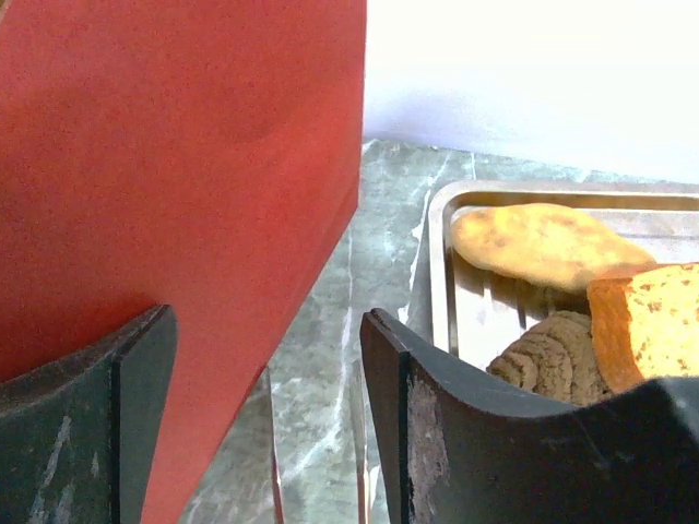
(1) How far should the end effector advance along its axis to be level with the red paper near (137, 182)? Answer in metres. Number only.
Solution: 0.009
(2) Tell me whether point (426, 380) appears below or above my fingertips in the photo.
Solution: below
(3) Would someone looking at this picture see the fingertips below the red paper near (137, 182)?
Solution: yes
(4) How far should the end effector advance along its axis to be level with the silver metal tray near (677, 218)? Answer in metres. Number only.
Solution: 0.179
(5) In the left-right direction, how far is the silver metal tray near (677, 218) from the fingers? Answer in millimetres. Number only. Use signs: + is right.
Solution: 310
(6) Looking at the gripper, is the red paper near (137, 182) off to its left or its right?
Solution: left
